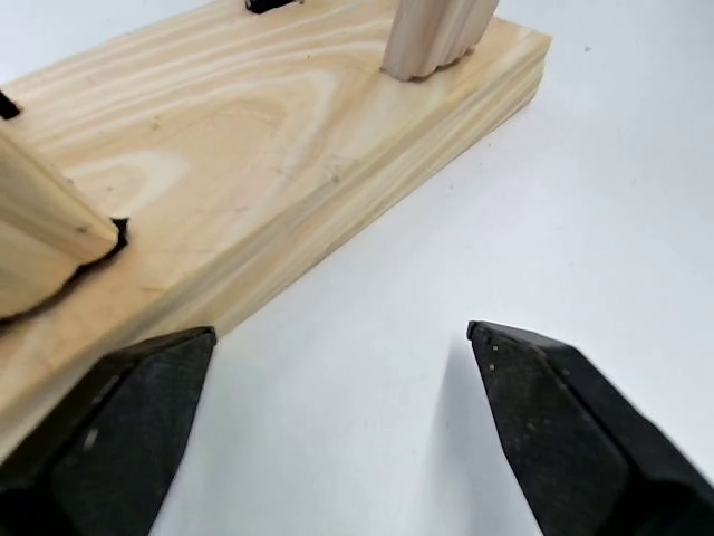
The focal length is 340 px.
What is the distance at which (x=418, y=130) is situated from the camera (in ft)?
0.42

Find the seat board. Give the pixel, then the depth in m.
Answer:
(279,168), 0.110 m

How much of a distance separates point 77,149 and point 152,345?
90 mm

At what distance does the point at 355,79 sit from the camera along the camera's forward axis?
13.9 centimetres

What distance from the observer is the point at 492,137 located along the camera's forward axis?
0.17 m

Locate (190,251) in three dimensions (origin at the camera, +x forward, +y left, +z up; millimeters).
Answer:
(93, 44, 13)

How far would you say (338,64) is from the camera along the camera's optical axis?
5.71 inches

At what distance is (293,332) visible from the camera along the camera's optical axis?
0.12 metres

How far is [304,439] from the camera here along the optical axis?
0.10 m

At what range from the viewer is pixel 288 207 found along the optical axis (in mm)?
101

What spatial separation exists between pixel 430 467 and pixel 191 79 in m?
0.17

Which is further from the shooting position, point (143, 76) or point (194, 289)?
point (143, 76)

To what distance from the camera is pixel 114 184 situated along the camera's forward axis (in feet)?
0.35

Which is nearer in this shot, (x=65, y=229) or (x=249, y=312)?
(x=65, y=229)

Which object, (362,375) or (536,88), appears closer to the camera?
(362,375)

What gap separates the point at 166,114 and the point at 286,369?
10.6 cm

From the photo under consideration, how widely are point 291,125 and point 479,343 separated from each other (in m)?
0.10

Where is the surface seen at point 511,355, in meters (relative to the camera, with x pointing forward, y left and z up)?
(0.079, -0.037, -0.013)
